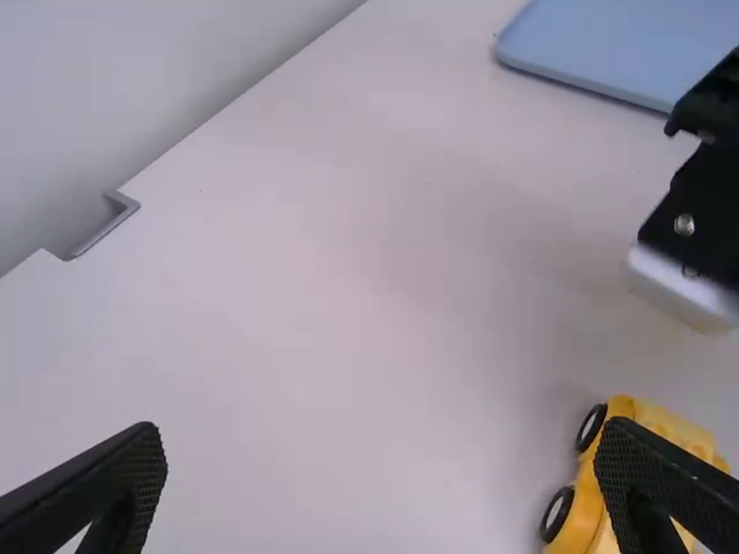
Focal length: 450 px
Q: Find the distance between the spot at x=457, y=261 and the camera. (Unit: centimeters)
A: 31 cm
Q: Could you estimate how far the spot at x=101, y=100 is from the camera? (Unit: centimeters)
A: 34 cm
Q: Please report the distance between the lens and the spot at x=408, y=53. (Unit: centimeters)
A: 46 cm
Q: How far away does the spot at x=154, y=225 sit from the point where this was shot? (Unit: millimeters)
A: 331 mm
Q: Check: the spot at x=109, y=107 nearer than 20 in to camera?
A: yes
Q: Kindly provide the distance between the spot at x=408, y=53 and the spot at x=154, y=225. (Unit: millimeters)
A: 307 mm
